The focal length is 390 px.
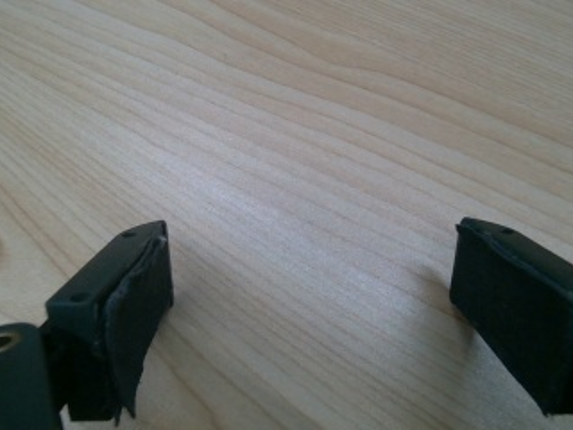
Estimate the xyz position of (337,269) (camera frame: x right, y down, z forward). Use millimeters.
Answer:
(14, 15, 110)

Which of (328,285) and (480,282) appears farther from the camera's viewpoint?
(328,285)

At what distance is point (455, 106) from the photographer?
0.14 m

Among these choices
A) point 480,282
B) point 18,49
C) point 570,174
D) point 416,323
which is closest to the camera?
point 480,282

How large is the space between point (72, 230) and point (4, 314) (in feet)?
0.09

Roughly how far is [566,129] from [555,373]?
0.10m

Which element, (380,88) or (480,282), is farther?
(380,88)

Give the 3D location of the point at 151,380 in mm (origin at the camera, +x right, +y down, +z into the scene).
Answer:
(-33, 41, 95)

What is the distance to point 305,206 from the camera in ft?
0.39

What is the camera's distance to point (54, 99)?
13.9 cm

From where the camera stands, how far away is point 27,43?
15.4 centimetres

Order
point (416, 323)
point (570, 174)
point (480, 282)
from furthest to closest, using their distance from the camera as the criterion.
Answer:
point (570, 174), point (416, 323), point (480, 282)

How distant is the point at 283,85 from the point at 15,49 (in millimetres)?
109

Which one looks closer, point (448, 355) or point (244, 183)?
point (448, 355)

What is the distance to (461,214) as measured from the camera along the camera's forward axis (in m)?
0.12

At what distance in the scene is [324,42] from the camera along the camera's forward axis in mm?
156

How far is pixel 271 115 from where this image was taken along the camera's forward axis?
0.14 metres

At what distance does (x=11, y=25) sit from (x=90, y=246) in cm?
11.5

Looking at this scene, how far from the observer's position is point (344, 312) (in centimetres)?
10.4

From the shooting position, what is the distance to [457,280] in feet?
0.33

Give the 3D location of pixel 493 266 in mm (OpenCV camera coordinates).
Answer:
(41, 10, 77)

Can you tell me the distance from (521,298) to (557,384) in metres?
0.01

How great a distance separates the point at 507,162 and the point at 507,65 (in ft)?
0.16
